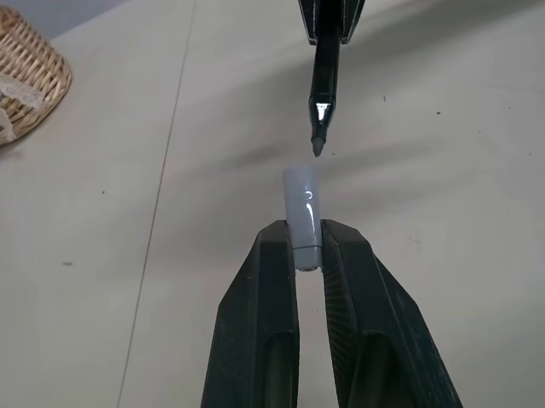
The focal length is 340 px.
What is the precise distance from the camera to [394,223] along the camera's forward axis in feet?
0.635

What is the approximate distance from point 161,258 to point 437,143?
21.2cm

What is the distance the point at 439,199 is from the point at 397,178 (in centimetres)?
2.9

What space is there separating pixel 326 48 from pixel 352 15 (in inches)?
0.75

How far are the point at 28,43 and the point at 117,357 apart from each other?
0.483 metres

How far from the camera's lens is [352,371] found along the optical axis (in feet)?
0.207

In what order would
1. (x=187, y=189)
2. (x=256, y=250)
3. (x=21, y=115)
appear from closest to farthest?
(x=256, y=250) < (x=187, y=189) < (x=21, y=115)

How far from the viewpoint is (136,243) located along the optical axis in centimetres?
28.0

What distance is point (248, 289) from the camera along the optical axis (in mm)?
69

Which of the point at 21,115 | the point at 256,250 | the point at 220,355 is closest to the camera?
the point at 220,355

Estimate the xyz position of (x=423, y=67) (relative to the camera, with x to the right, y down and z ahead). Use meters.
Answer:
(0.111, -0.101, 0.244)

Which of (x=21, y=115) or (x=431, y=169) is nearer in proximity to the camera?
(x=431, y=169)

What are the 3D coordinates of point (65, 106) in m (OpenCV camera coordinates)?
(-0.306, -0.146, 0.492)

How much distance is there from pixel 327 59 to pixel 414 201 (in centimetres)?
10.6

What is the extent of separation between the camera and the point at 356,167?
0.224 metres

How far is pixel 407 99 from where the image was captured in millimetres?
236

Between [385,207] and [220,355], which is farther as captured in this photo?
[385,207]

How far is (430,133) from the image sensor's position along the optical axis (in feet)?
0.704

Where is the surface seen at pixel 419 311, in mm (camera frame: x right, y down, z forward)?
(29, 21, 65)

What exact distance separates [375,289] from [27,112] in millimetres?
568

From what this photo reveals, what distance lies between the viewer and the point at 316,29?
0.432 feet

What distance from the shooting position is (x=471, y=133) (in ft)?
0.667

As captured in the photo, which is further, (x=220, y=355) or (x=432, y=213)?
(x=432, y=213)
